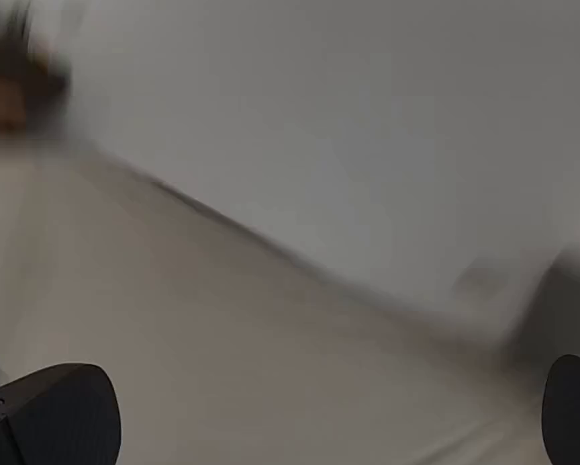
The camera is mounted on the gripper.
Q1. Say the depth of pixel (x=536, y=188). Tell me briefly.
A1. Depth: 131 centimeters.

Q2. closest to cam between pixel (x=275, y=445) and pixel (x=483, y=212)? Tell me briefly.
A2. Pixel (x=275, y=445), by the look of it.

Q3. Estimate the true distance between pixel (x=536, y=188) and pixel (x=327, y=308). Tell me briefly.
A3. I get 99 centimeters.

